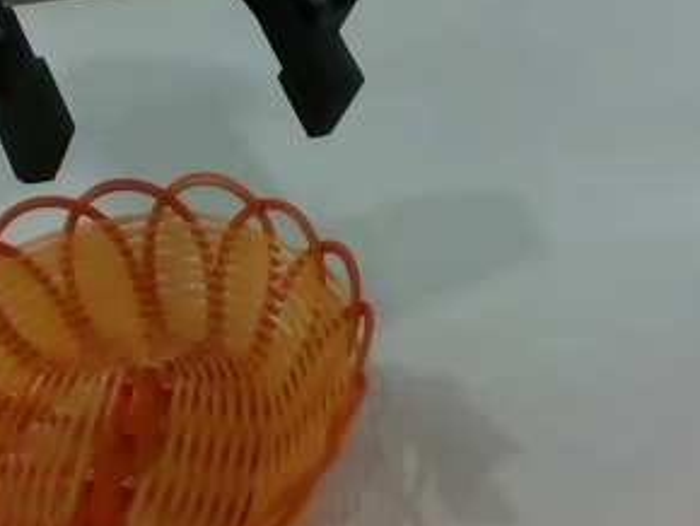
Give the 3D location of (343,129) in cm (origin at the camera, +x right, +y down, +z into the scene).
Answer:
(-0.2, -5.6, 61.1)

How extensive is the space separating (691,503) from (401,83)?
27.8 centimetres

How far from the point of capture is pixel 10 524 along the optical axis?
15.91 inches

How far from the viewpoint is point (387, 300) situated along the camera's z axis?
0.508 m

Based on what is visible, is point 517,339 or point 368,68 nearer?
point 517,339

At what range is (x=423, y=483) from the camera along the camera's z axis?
1.409 ft

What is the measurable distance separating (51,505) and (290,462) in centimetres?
6.9

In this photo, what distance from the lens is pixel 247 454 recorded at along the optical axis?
42.1 centimetres

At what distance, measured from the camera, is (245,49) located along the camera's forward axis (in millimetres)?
677

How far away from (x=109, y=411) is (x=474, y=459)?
11.1 centimetres

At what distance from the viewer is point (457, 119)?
2.027ft

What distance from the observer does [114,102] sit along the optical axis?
63.4 cm

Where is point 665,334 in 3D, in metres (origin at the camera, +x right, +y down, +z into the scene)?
(0.104, 0.023, 0.491)

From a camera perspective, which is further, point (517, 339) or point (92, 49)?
point (92, 49)

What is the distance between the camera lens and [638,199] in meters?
0.562

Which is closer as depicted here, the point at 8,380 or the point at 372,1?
the point at 8,380

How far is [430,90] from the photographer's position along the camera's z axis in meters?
0.639

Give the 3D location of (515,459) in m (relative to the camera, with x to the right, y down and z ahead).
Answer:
(0.049, 0.058, 0.439)

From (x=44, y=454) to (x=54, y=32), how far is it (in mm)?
321

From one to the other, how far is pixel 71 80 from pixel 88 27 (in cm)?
5.8

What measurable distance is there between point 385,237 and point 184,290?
98 millimetres
